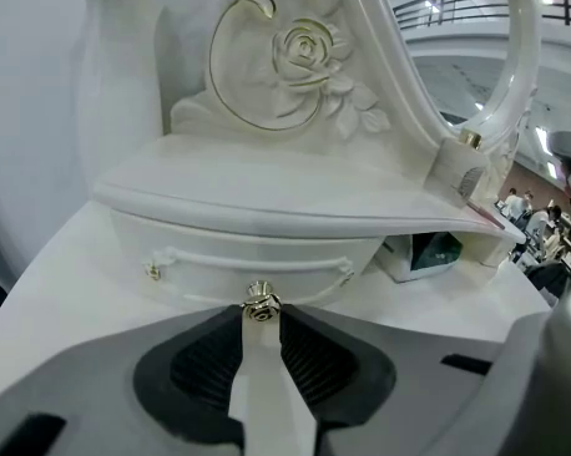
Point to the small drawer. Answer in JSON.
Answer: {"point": [248, 259]}
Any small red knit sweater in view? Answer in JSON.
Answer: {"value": false}
